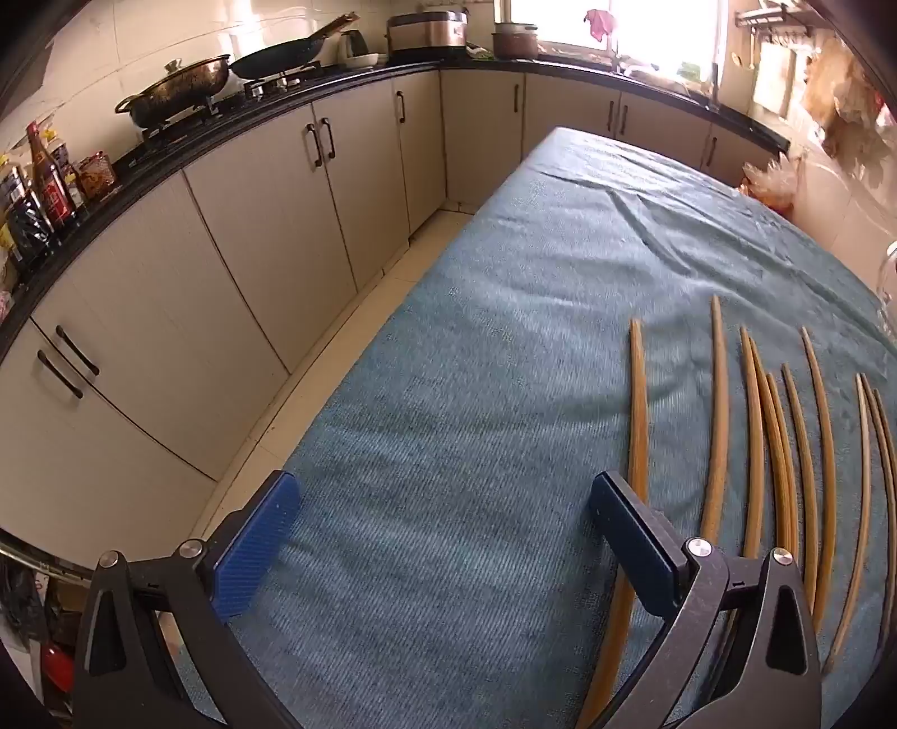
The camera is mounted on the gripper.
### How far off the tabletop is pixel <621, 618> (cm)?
About 0.0 cm

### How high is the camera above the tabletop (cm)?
About 11.3 cm

